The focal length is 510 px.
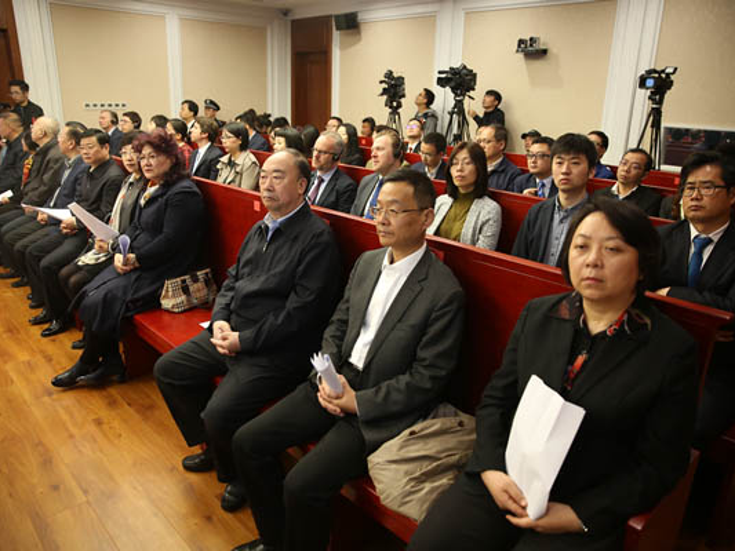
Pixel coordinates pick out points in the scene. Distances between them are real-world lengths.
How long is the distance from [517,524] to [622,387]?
369 mm

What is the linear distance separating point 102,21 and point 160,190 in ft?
22.7

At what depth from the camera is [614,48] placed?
210 inches

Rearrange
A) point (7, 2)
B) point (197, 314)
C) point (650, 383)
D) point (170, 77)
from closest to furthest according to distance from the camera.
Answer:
1. point (650, 383)
2. point (197, 314)
3. point (7, 2)
4. point (170, 77)

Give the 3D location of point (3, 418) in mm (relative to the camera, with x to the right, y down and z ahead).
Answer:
(-1612, 633, 2310)

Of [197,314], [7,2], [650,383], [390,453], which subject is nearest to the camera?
[650,383]

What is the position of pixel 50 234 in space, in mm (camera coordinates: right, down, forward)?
(-2095, -269, 3439)

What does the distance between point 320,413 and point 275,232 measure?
0.73 m

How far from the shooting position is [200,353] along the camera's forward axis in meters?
1.96

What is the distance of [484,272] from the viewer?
1.54 metres

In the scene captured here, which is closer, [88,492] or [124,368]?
[88,492]

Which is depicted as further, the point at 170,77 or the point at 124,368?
the point at 170,77

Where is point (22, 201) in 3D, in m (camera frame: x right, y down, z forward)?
(-2.80, -0.60, 4.23)

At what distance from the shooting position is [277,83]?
988 cm

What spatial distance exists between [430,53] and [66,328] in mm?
6026

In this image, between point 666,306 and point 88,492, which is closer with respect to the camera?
point 666,306

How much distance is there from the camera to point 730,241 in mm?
1764

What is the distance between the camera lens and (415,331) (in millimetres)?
1455

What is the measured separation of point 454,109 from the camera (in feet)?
19.6

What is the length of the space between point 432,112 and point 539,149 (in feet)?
12.4

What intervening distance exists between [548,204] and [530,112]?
4.47 m

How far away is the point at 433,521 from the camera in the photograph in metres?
1.19

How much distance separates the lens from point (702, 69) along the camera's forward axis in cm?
481
